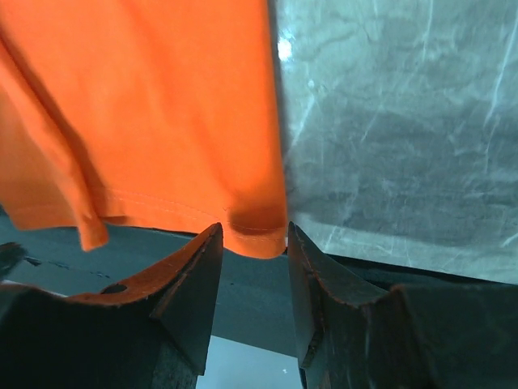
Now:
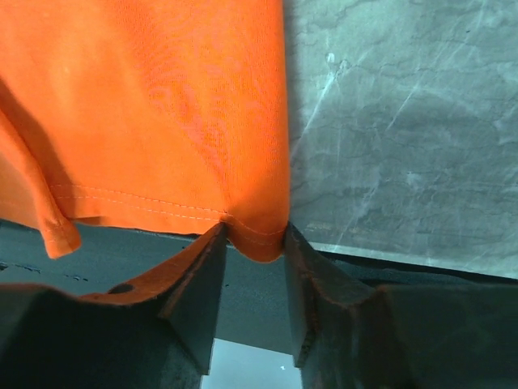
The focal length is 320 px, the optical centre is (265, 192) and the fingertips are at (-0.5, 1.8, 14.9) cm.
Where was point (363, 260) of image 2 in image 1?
[351, 261]
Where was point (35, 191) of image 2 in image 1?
[75, 190]
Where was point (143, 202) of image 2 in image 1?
[161, 203]
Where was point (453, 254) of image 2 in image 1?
[430, 255]
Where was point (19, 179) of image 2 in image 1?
[63, 181]
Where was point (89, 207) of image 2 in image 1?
[116, 207]
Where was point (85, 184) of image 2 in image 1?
[114, 187]
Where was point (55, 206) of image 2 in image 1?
[91, 203]
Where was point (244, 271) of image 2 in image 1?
[247, 270]
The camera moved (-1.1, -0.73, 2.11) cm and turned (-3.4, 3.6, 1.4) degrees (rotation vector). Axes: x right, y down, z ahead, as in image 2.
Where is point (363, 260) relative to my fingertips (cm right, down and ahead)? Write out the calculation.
Match in image 1: (351, 261)
Lens distortion: small
Without the rotation = (351, 261) rotated by (3.4, -3.6, -1.4) degrees = (330, 239)
Shift in x = 330 - 363 = -33 px
Pixels from centre = 330 - 265 = 65 px
Depth = (focal length * move right - pixels from centre * move ahead) / shift = (320 * (-1.1) - 65 * 2.11) / (-33) = (-352 - 137.15) / (-33) = -489.15 / (-33) = 14.8 cm
Right of the camera = (x - centre x) * depth / focal length = (363 - 265) * 14.8 / 320 = 4.5 cm
Down from the camera = (y - centre y) * depth / focal length = (260 - 192) * 14.8 / 320 = 3.1 cm
From the fingertips = (right, down, depth) - fingertips = (4.5, 3.1, 14.8) - (-0.5, 1.8, 14.9) = (5.0, 1.3, -0.1) cm
Between the fingers? no
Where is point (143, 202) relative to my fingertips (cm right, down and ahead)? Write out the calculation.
Match in image 1: (161, 203)
Lens distortion: small
Without the rotation = (161, 203) rotated by (3.4, -3.6, -1.4) degrees = (138, 187)
Shift in y = 187 - 202 = -15 px
Pixels from centre = 187 - 192 = -5 px
Depth = (focal length * move down - pixels from centre * move ahead) / shift = (320 * (-0.73) - (-5) * 2.11) / (-15) = (-233.6 - (-10.55)) / (-15) = -223.05 / (-15) = 14.9 cm
Right of the camera = (x - centre x) * depth / focal length = (143 - 265) * 14.9 / 320 = -5.7 cm
Down from the camera = (y - centre y) * depth / focal length = (202 - 192) * 14.9 / 320 = 0.5 cm
From the fingertips = (right, down, depth) - fingertips = (-5.7, 0.5, 14.9) - (-0.5, 1.8, 14.9) = (-5.2, -1.3, 0.0) cm
Between the fingers? no
